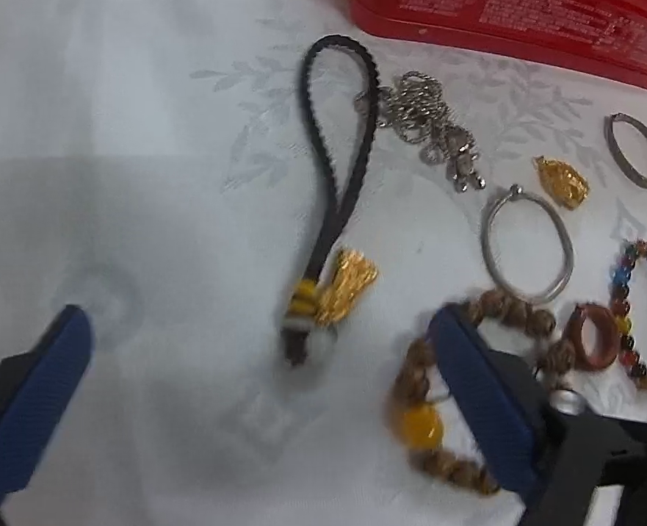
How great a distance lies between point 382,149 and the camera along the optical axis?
17.8cm

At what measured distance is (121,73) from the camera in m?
0.17

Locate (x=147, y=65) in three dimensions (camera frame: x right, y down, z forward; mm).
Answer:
(-77, -86, 174)

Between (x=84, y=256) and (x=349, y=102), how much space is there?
0.406 ft

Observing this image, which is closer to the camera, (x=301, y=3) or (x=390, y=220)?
(x=390, y=220)

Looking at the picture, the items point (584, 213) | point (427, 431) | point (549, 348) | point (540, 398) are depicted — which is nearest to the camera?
point (540, 398)

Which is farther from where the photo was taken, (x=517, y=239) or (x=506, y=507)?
(x=517, y=239)

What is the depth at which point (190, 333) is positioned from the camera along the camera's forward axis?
0.14 metres

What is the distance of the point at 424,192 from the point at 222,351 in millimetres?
97

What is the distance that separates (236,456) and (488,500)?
0.292 ft

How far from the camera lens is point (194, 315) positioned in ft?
0.47

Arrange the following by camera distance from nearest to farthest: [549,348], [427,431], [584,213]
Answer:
[427,431], [549,348], [584,213]

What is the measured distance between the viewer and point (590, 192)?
0.19 metres

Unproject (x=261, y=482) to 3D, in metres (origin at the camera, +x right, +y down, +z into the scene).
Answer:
(-0.017, 0.070, 0.130)

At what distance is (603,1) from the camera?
174 millimetres

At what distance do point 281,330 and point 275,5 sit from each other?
0.16m

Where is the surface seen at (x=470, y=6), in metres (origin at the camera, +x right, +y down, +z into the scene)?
(0.075, -0.118, 0.184)

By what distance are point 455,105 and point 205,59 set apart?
117mm

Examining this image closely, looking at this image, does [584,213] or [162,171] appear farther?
[584,213]

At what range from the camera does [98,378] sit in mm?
131

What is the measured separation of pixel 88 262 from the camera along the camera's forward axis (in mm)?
143

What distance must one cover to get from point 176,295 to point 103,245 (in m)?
0.03

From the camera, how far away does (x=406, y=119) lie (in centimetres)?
18.5
